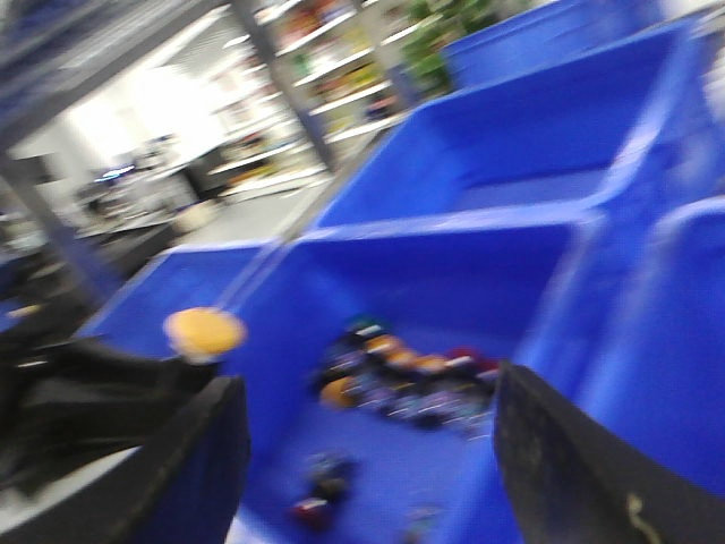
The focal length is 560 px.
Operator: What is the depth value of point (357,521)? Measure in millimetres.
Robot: 538
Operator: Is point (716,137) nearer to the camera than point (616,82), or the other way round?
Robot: point (716,137)
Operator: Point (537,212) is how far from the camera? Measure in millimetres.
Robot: 468
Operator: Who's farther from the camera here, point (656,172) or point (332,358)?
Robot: point (332,358)
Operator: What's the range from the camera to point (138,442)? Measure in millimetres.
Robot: 313
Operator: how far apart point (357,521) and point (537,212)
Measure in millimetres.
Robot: 335
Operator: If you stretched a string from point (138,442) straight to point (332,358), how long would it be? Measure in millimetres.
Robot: 409
